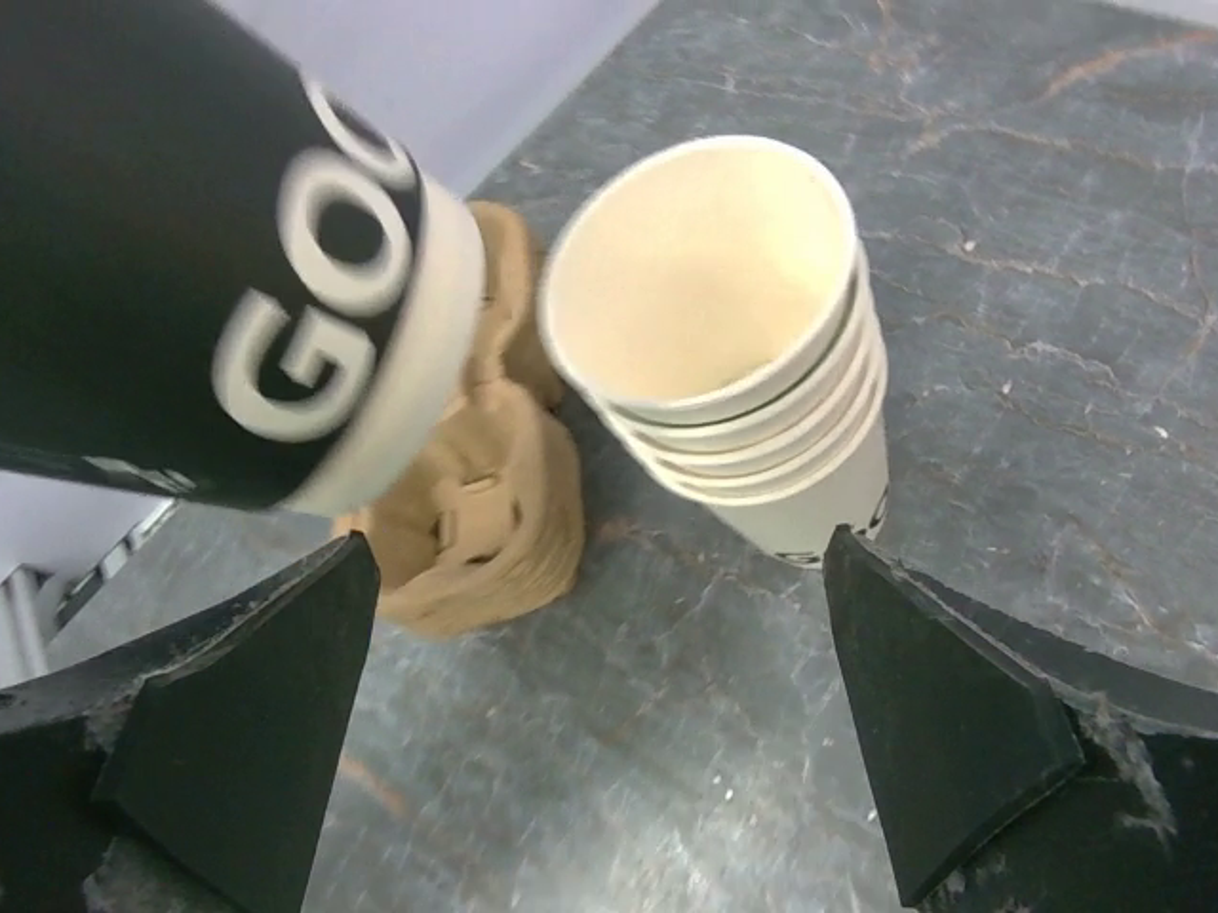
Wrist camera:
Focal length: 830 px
the cup @ (x=703, y=274) - width: 0.086 meters
the cup @ (x=703, y=274) camera range: 0.253 meters
